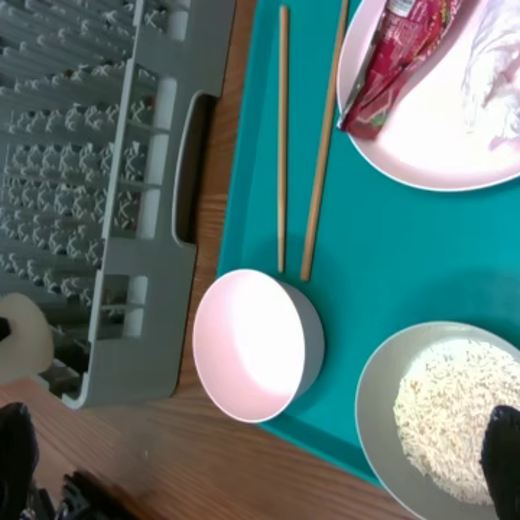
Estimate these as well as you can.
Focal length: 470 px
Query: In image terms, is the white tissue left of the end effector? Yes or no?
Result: no
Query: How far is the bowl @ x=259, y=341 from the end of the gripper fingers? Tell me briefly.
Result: 12.1 in.
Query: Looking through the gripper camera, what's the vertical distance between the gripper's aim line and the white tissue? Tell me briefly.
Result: Roughly 3.3 in up.
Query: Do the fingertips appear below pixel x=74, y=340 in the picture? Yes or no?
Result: Yes.
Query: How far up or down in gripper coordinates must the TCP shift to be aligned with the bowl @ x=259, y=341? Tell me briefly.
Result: It's 6.3 in down.
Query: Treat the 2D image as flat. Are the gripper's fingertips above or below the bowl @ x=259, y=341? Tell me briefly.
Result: In the 2D image, the gripper's fingertips are below the bowl @ x=259, y=341.
